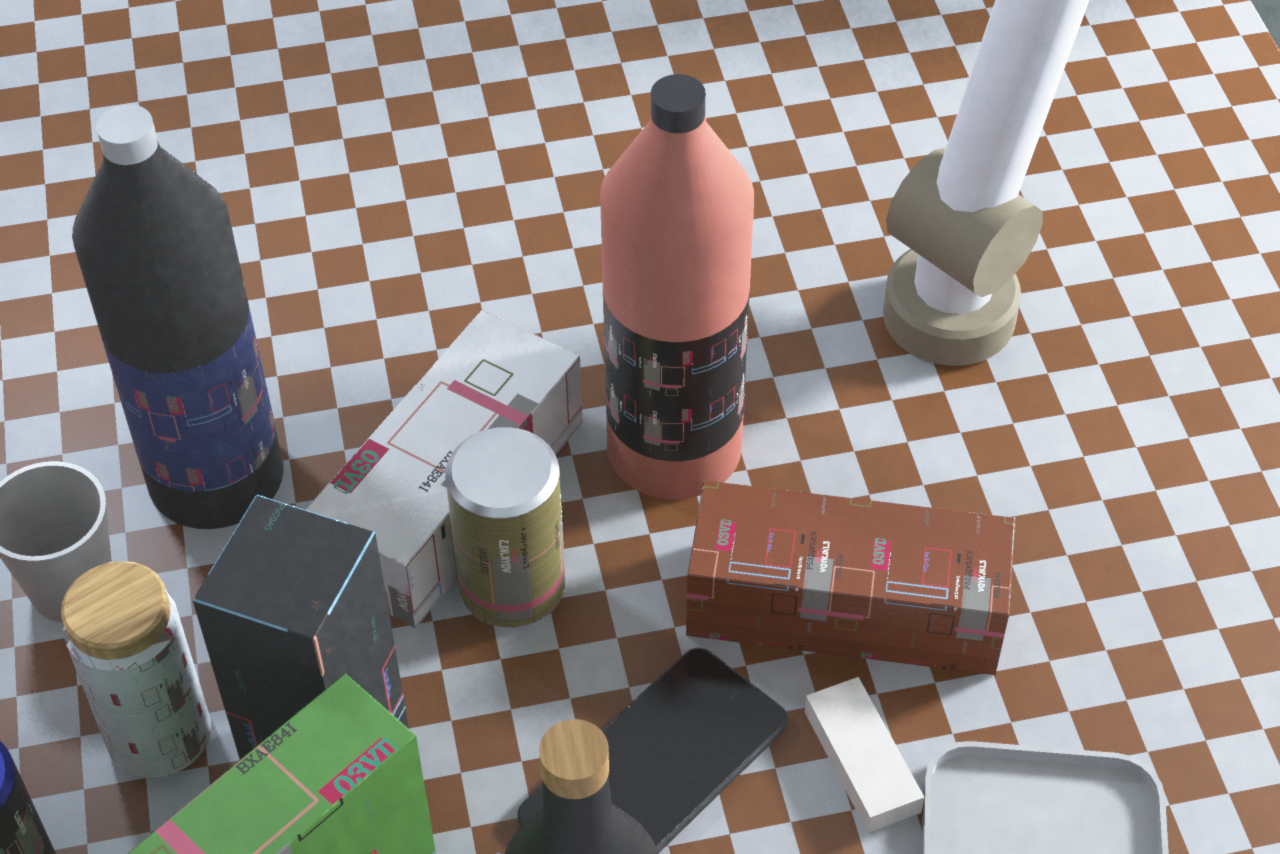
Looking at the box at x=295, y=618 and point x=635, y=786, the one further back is point x=635, y=786.
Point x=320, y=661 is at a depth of 1.1 metres.
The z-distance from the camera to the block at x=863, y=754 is 1.3 metres.
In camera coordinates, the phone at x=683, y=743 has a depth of 1.3 metres.
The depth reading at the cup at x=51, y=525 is 1.4 metres.
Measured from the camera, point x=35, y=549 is 1.4 metres away.
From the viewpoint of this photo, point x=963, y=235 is 1.4 metres away.
